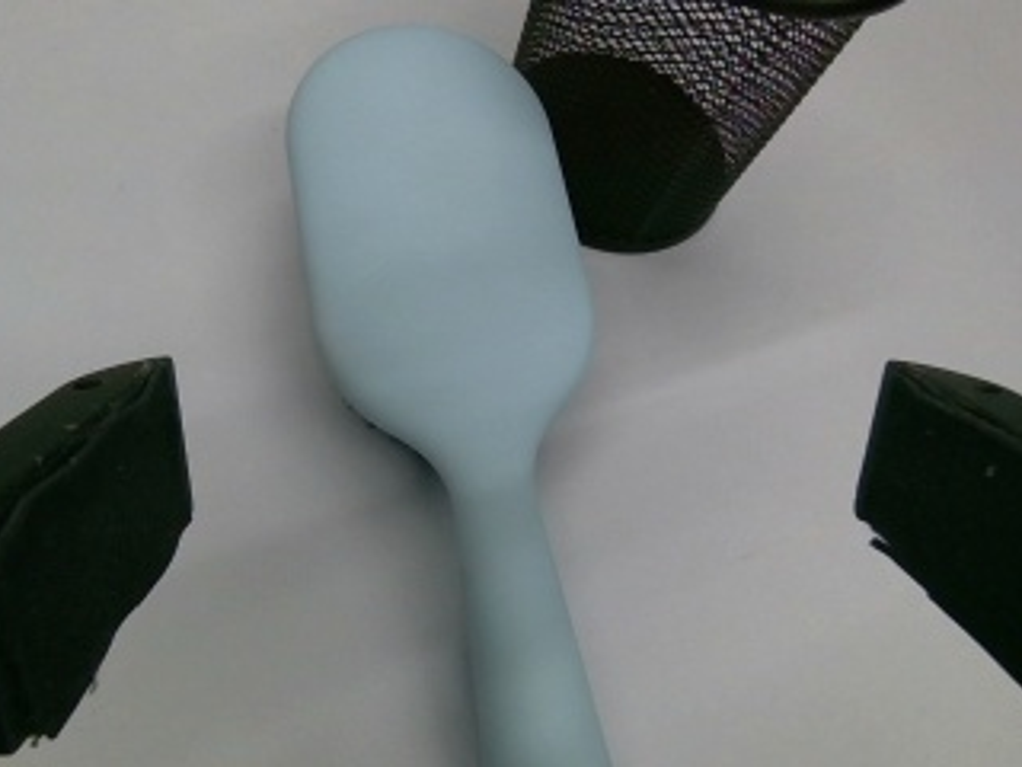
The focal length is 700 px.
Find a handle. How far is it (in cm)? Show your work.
Pixel: (531, 691)
Endpoints: (471, 641), (571, 620)
Apparent size = sqrt((571 - 471)^2 + (641 - 620)^2) = 102 px
True size: about 2.3 cm
Distance from the camera = focal length * true size / apparent size = 700 * 2.3 / 102 = 15.8 cm
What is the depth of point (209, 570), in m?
0.170
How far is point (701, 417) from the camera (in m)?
0.210
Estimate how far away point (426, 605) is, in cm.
17.6
